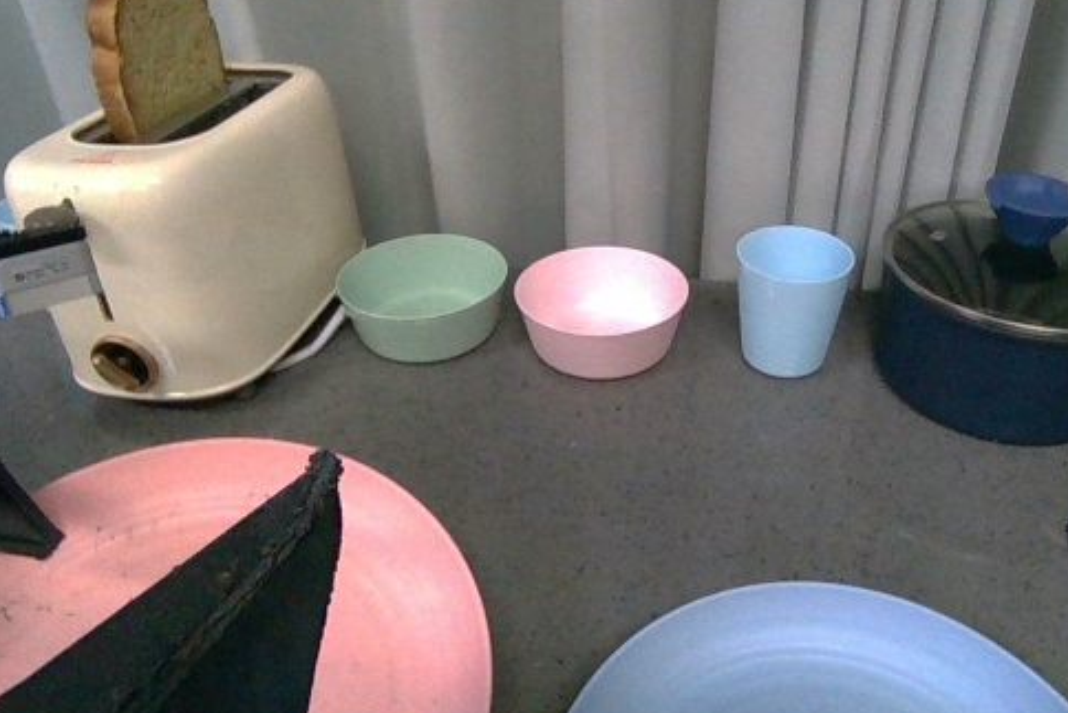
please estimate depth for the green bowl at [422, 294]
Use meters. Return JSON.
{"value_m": 0.649}
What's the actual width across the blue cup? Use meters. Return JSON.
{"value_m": 0.065}
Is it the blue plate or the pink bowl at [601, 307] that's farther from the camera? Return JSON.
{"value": "pink bowl"}
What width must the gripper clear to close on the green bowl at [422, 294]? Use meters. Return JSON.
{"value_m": 0.109}
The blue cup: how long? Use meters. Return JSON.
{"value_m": 0.103}
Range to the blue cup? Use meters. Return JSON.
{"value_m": 0.536}
